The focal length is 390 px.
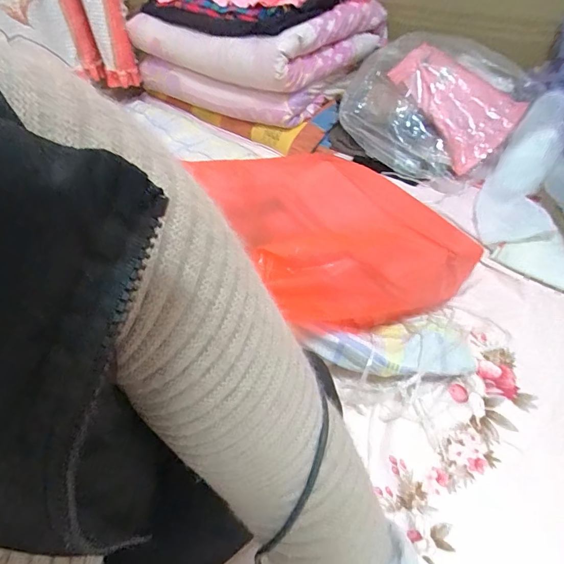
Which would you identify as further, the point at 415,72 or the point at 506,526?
the point at 415,72

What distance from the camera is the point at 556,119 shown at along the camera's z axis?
826 millimetres

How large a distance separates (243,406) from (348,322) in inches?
16.38

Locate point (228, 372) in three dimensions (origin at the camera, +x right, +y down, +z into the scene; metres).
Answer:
(-0.025, 0.043, 0.187)

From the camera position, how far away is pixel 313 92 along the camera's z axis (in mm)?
1049

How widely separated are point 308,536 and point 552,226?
28.30 inches

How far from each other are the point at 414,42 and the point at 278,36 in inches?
12.98

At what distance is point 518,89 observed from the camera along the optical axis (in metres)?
0.85

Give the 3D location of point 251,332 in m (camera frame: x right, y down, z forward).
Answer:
(-0.015, 0.025, 0.195)

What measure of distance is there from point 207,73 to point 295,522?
1.15 m

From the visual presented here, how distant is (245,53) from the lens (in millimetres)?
966

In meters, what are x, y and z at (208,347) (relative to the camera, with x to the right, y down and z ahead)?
(-0.033, 0.029, 0.175)

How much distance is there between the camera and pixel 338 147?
1036mm

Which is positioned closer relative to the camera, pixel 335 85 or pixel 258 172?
pixel 258 172

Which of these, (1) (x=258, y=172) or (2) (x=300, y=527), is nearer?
(2) (x=300, y=527)

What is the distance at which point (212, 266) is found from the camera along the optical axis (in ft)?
0.56

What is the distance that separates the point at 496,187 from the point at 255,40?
64.6cm

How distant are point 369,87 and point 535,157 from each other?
40.9 cm

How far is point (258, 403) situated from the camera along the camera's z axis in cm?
20.7

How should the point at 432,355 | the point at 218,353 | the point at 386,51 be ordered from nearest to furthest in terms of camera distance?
the point at 218,353, the point at 432,355, the point at 386,51

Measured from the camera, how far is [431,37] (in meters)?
0.98

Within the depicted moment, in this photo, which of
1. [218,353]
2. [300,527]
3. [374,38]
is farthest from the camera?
[374,38]

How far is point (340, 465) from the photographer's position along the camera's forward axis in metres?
0.26
